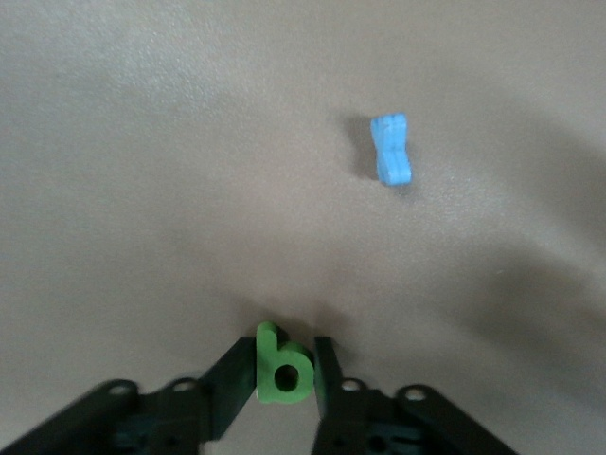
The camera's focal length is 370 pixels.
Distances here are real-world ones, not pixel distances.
From the point at (333, 136) to the point at (187, 280) it is 8.0cm.
Along the camera's viewing axis, the point at (333, 136) is 13.8cm out.
From the viewpoint of this photo, the point at (187, 280) is 14.6cm away.
In the real scene, the point at (533, 185) and the point at (326, 354) are separated by 10.4cm, point to point.
From where the picture was taken, the point at (533, 185) is about 14.2cm away.
The point at (415, 196) sits 14.2cm from the camera.
